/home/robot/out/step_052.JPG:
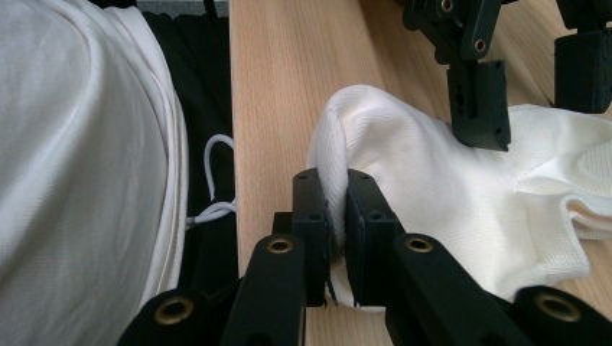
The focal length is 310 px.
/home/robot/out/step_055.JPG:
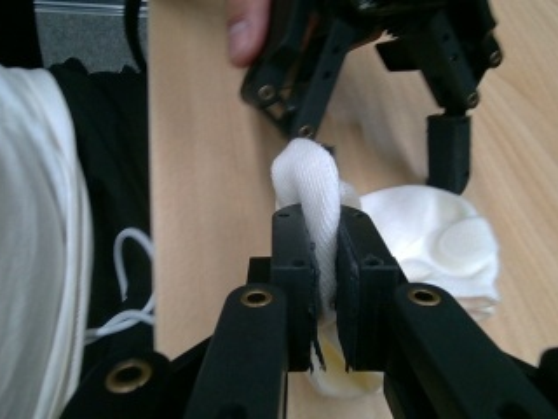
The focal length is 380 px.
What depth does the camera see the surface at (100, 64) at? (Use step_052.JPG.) about 15.2 cm
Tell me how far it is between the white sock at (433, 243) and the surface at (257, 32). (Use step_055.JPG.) about 11.4 cm
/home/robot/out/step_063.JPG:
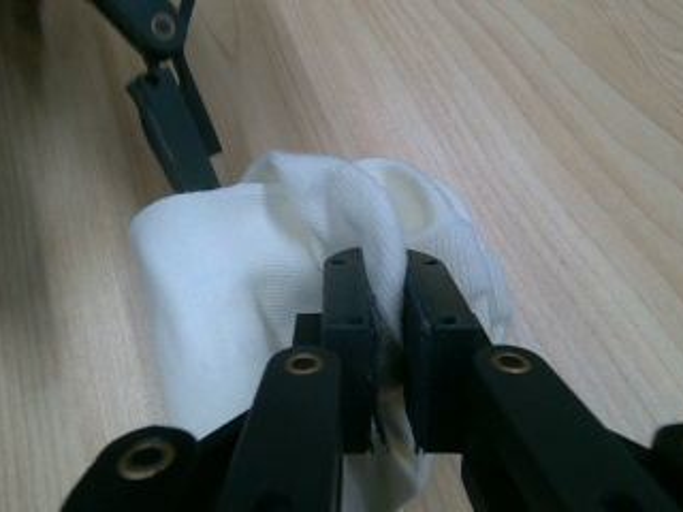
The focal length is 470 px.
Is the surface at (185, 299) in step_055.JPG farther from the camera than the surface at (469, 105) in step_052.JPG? yes
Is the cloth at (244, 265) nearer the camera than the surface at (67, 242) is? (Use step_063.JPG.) yes
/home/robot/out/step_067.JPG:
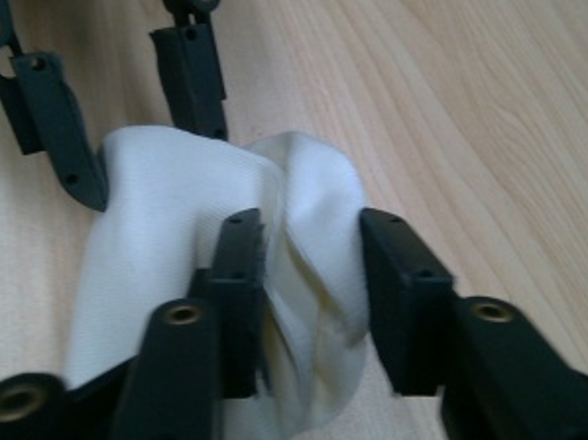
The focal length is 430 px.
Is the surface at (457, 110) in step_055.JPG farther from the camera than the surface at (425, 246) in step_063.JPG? yes
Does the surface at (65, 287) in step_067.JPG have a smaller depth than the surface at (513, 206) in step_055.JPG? yes
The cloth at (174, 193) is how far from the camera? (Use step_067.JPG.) about 8.9 cm
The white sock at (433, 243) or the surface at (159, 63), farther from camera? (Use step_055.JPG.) the surface at (159, 63)
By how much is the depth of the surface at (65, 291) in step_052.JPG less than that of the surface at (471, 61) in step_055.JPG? 5.0 cm
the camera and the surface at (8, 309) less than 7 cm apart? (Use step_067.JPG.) no
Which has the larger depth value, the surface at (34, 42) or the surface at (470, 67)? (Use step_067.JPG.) the surface at (470, 67)
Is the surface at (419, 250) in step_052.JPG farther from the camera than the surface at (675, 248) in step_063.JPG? no
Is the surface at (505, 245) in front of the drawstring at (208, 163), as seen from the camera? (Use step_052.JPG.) yes
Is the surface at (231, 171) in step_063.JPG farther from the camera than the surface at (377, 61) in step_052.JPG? no
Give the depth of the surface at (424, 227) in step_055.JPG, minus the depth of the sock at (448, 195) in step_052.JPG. 4.3 cm
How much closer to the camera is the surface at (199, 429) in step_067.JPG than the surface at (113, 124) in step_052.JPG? 10.2 cm
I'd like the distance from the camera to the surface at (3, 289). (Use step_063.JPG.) about 12.6 cm
